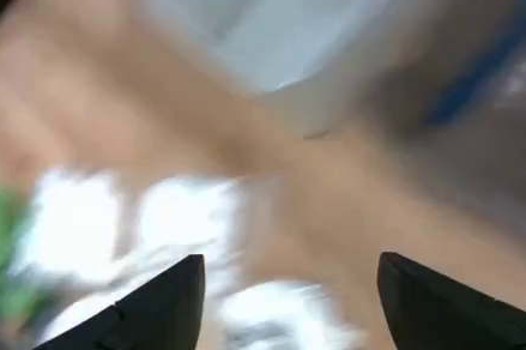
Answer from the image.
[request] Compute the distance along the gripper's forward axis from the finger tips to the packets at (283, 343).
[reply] ~7.8 cm
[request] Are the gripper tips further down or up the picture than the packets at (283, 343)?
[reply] up
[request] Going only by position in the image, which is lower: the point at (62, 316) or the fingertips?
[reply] the point at (62, 316)
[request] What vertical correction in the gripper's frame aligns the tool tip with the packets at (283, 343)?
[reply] down by 8.7 cm
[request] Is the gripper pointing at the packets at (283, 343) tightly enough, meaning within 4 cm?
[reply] no
